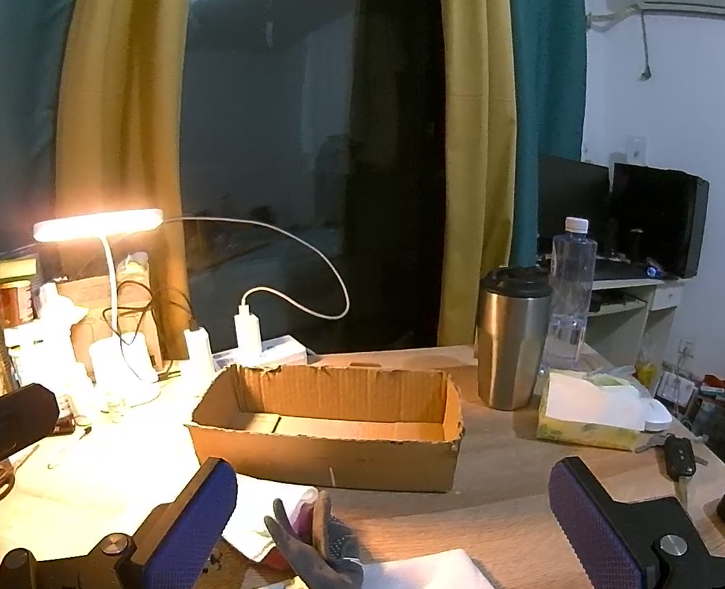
For pixel (486,320) versus pixel (569,427), closer to the camera is pixel (569,427).
Comparing pixel (532,213) and pixel (579,119), the more distant object is pixel (579,119).
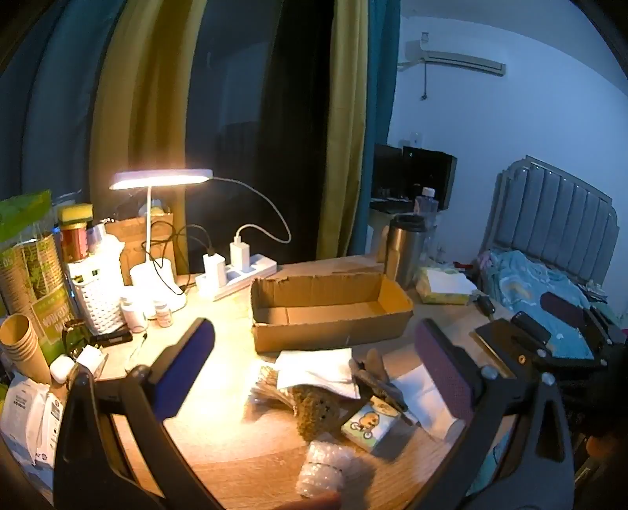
For pixel (240,63) versus pixel (307,232), closer to the camera is pixel (240,63).
Comparing pixel (240,352) and pixel (487,199), the more distant object is pixel (487,199).
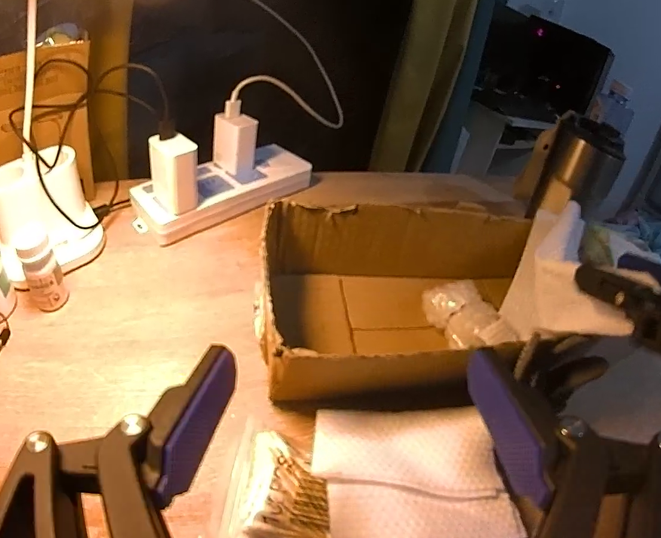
For pixel (444,386) versus pixel (505,115), closer to the camera is pixel (444,386).
Comparing pixel (353,29) and pixel (327,224), the more distant object is pixel (353,29).
